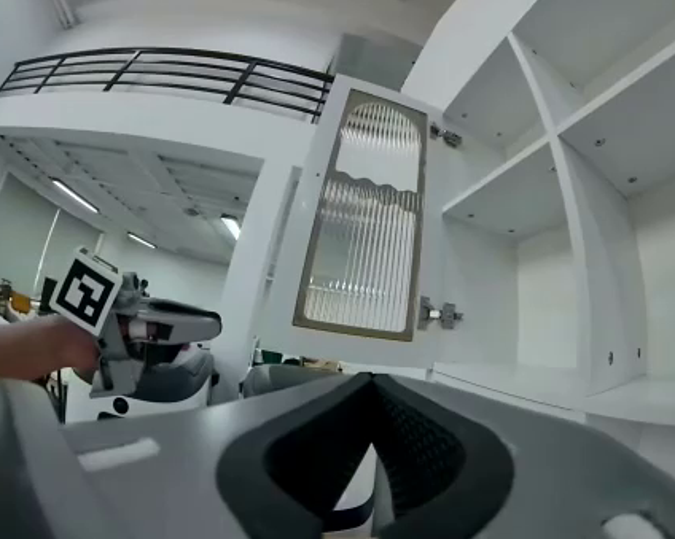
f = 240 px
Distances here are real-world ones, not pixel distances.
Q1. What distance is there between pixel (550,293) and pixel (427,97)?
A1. Roughly 145.4 cm.

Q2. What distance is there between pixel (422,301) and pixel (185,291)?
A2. Roughly 571.8 cm.

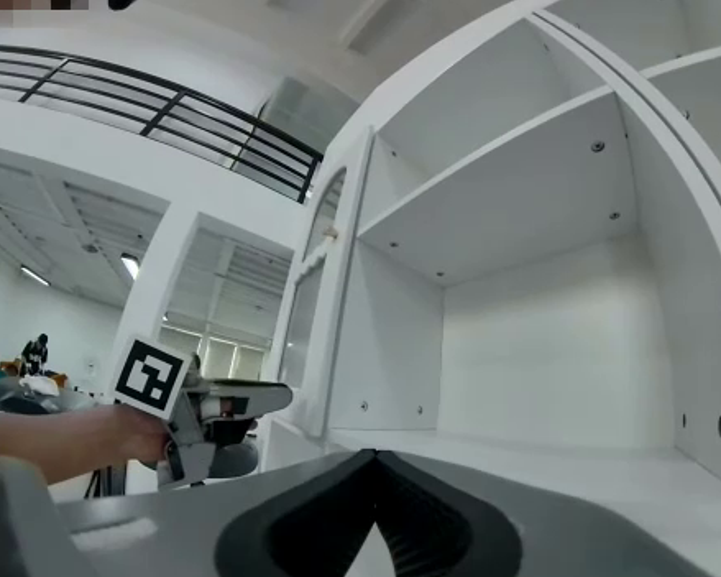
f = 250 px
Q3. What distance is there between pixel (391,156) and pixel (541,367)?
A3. Roughly 52.4 cm.

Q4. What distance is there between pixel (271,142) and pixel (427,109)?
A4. Roughly 232.1 cm.

